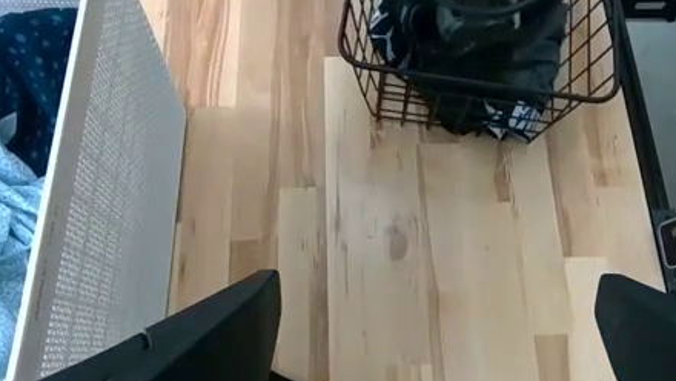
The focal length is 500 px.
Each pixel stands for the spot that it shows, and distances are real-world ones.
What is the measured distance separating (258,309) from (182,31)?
1.689 feet

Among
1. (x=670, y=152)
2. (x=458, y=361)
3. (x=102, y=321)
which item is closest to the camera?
(x=102, y=321)

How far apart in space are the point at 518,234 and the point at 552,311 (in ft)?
0.25

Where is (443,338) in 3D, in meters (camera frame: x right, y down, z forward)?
(0.093, 0.132, 0.428)

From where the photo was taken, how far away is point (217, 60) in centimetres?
53.7

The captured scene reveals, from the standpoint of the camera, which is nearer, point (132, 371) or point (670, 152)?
point (132, 371)

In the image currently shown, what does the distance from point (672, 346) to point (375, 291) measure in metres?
0.38

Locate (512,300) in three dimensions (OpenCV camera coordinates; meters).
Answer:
(0.160, 0.101, 0.437)

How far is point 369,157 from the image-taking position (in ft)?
1.61

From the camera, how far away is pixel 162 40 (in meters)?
0.55

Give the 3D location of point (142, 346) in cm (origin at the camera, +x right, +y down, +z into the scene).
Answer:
(-2.8, 2.3, 7.4)

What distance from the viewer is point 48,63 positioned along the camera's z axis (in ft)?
1.16

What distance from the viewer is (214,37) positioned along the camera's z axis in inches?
21.54

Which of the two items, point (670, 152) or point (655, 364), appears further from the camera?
point (670, 152)

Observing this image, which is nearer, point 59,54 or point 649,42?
point 59,54

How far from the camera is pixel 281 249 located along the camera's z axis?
463 mm

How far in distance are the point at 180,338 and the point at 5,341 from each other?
332 millimetres

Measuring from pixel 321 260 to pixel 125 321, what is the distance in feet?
0.56

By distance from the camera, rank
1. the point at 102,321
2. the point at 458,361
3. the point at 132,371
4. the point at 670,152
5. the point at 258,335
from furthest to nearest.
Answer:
the point at 670,152 → the point at 458,361 → the point at 102,321 → the point at 258,335 → the point at 132,371

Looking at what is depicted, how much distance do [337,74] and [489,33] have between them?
7.21 inches

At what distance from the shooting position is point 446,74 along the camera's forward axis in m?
0.44

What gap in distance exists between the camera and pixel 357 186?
0.48 meters

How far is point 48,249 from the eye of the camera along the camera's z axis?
0.820 feet
